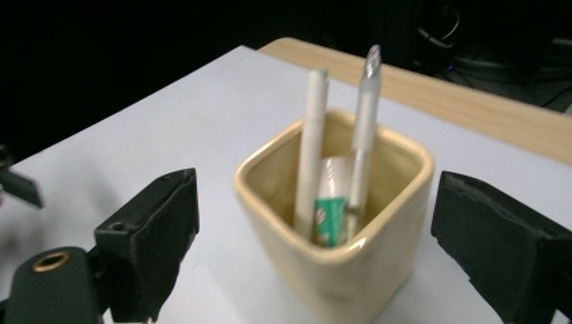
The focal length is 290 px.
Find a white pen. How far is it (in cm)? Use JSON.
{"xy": [370, 84], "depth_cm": 15.4}
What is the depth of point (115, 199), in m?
0.331
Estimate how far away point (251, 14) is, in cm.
122.6
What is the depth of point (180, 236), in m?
0.077
